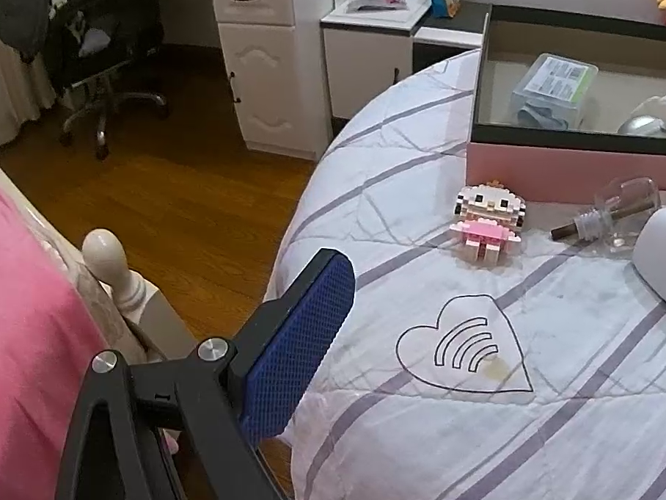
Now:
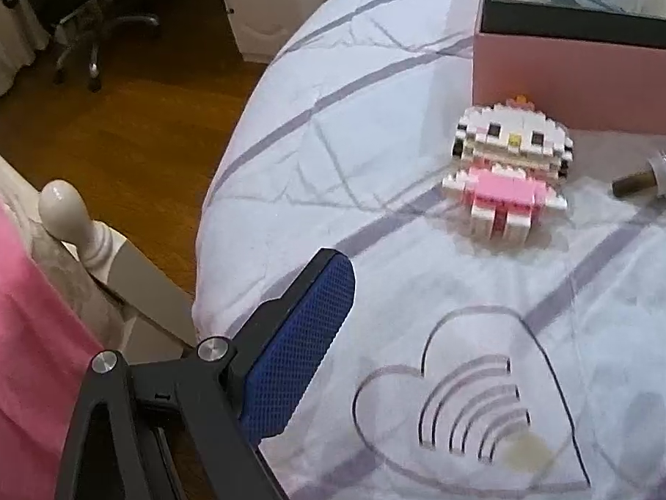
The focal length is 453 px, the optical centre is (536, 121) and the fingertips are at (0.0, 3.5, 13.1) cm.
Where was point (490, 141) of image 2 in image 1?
[476, 204]
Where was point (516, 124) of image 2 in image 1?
[492, 195]
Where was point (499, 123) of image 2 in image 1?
[482, 194]
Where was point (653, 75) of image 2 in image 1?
[576, 166]
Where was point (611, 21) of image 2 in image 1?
[554, 135]
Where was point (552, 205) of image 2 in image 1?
[513, 240]
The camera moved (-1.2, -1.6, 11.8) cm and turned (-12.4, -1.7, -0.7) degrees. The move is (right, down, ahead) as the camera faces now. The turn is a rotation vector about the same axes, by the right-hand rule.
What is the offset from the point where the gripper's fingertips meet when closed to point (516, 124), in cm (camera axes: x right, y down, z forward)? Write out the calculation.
Same point in image 1: (492, 195)
Lens distortion: small
Corrected for the turn = (492, 195) rotated by (12.4, 1.7, 0.7) degrees = (506, 96)
Disparity in y = 96 - 124 = -28 px
Pixels from centre = 96 - 121 = -25 px
Depth = (focal length * move down - pixels from centre * move ahead) / disparity = (453 * (-1.6) - (-25) * 11.8) / (-28) = (-724.8 - (-295)) / (-28) = -429.8 / (-28) = 15.3 cm
Right of the camera = (x - centre x) * depth / focal length = (516 - 536) * 15.3 / 453 = -0.7 cm
Down from the camera = (y - centre y) * depth / focal length = (124 - 121) * 15.3 / 453 = 0.1 cm
From the fingertips = (right, down, depth) - fingertips = (-0.7, 0.1, 15.3) - (0.0, 3.5, 13.1) = (-0.7, -3.4, 2.2) cm
If I closed now, would that point be between the fingertips? no
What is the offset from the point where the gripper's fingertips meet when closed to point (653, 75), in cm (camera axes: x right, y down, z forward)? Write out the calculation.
Same point in image 1: (576, 166)
Lens distortion: small
Corrected for the turn = (576, 166) rotated by (12.4, 1.7, 0.7) degrees = (590, 68)
Disparity in x = 590 - 653 = -63 px
Pixels from centre = 590 - 536 = 54 px
Depth = (focal length * move right - pixels from centre * move ahead) / disparity = (453 * (-1.2) - 54 * 11.8) / (-63) = (-543.6 - 637.2) / (-63) = -1180.8 / (-63) = 18.7 cm
Right of the camera ≈ 5.0 cm
Down from the camera ≈ -2.0 cm
From the fingertips = (right, down, depth) - fingertips = (5.0, -2.0, 18.7) - (0.0, 3.5, 13.1) = (5.0, -5.5, 5.6) cm
If I closed now, would that point be between the fingertips? no
